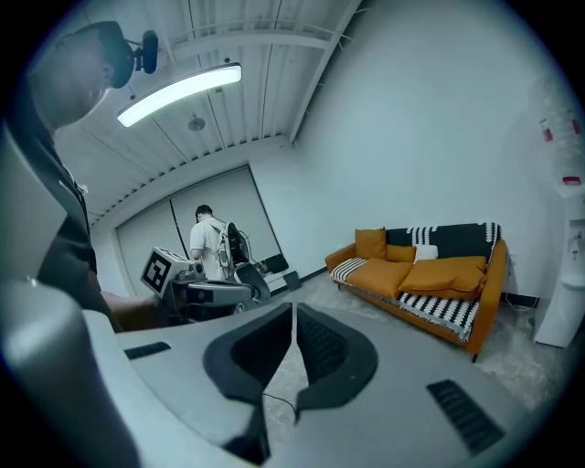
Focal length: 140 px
<question>In this picture, how far from the camera is point (x=277, y=130) in meters? Roughly is fine.</question>
<answer>Approximately 2.3 m.</answer>
<question>Looking at this photo, what's the depth of point (x=329, y=271) in meters? Roughly is fine.</question>
<answer>About 1.8 m from the camera.</answer>
<question>Is it more than 2 m from the camera to point (x=294, y=153)? Answer yes or no.</question>
<answer>yes</answer>
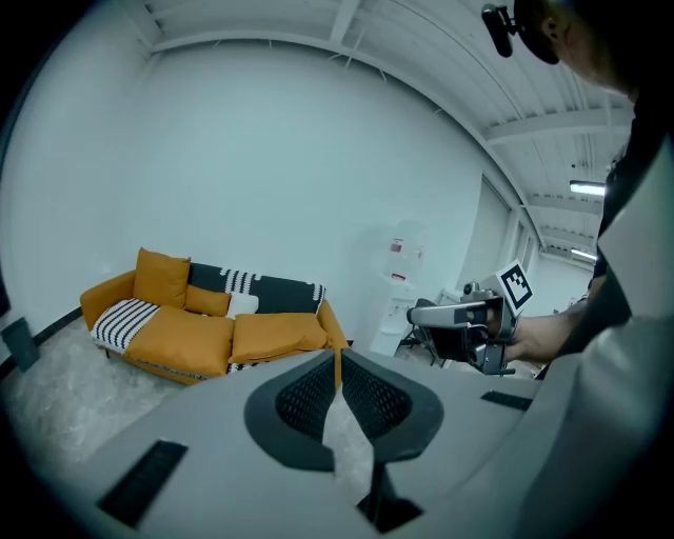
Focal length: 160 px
<question>In this picture, how far from the camera is point (x=412, y=190) in meters? Roughly is fine.</question>
<answer>Approximately 1.3 m.</answer>
<question>Looking at this photo, what's the depth of point (x=329, y=196) in meters? Roughly is fine.</question>
<answer>About 1.2 m from the camera.</answer>
<question>Is it more than 0.6 m from the camera to point (x=215, y=213)? Answer yes or no.</question>
<answer>yes</answer>
